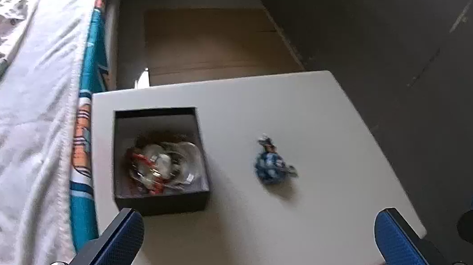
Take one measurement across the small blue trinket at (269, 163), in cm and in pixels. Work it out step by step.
Real size ~ 4.1 cm
Opposite edges: (256, 174), (280, 155)
Size in the image = sqrt((280 - 256)**2 + (174 - 155)**2) = 31 px
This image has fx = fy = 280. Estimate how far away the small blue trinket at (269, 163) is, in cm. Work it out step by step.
Depth = focal length * real size / size in the image = 280 * 4.1 / 31 = 37.0 cm
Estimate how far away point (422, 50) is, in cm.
67.3
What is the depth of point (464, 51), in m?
0.55
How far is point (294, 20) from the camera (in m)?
1.27
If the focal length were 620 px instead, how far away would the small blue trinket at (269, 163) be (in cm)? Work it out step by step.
Depth = focal length * real size / size in the image = 620 * 4.1 / 31 = 82.0 cm
